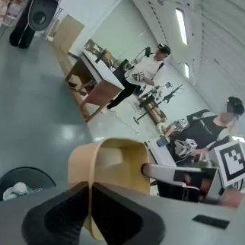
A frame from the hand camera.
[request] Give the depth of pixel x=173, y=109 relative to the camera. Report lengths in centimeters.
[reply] 521.8 centimetres
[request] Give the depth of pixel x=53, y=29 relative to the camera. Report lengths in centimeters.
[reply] 210.8 centimetres
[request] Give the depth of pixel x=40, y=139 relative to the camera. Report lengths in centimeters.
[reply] 65.4 centimetres
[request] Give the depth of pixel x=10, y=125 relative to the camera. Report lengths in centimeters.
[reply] 51.8 centimetres
